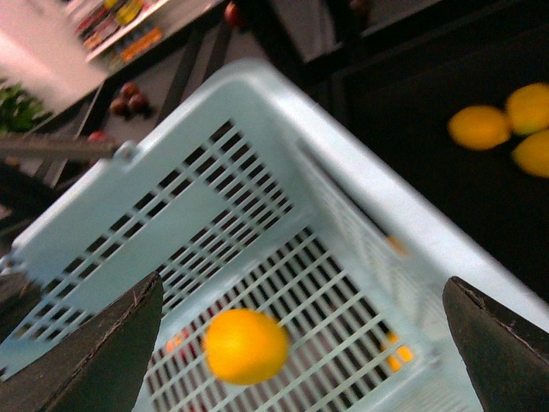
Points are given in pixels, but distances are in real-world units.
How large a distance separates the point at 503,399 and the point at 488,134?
560 millimetres

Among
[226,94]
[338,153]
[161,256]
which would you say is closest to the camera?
[338,153]

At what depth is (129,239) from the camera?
12.22 inches

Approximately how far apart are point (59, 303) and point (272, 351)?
20.2cm

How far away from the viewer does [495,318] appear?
0.261ft

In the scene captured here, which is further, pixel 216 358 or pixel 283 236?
pixel 283 236

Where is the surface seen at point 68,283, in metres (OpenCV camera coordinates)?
(-0.188, 0.067, 0.309)

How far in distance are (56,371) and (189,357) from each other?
0.34 meters

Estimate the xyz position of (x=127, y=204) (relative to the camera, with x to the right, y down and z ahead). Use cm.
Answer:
(-12.4, -0.5, 28.7)

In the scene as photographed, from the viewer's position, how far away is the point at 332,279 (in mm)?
356

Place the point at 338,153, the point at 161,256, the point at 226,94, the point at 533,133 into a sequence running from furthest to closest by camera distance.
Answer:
the point at 533,133
the point at 161,256
the point at 226,94
the point at 338,153

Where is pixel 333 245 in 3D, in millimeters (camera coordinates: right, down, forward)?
(62, 38, 366)

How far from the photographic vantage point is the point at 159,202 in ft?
1.00

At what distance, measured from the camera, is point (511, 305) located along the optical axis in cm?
12.2

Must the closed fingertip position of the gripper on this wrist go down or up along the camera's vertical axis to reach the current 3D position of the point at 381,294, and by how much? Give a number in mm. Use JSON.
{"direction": "down", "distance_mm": 59}

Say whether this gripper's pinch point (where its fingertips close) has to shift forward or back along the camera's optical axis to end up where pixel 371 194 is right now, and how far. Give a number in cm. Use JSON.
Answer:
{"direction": "forward", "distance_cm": 6.4}

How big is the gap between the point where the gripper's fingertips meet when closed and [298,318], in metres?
0.27

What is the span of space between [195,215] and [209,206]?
0.02 meters

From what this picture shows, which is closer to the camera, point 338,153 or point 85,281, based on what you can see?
point 338,153

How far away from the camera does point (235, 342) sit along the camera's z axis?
0.997 feet

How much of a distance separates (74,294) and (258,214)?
19.2cm

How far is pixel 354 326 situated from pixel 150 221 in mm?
217

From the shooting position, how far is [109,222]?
0.29 m

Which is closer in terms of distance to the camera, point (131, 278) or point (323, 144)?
point (323, 144)

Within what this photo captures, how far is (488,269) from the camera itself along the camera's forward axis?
5.15 inches

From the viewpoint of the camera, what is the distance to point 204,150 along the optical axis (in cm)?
29.0

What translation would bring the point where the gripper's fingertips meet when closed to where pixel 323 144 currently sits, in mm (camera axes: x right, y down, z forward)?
(19, -58, 86)
